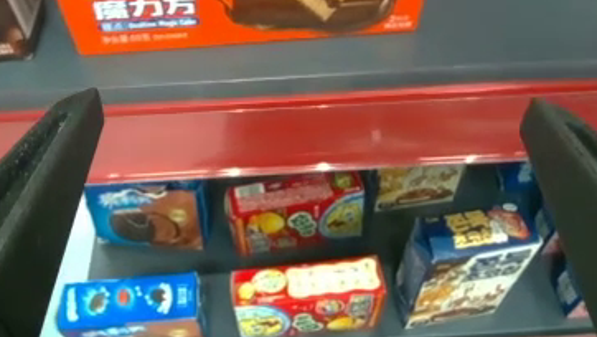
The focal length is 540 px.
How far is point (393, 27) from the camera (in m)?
0.256
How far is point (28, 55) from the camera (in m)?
0.261
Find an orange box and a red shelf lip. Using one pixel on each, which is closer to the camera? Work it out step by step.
Orange box: pixel (319, 296), depth ≈ 49.7 cm
Red shelf lip: pixel (439, 123), depth ≈ 24.5 cm
Comparison: 24.5 < 49.7
Closer to the camera: red shelf lip
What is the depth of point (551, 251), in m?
0.583
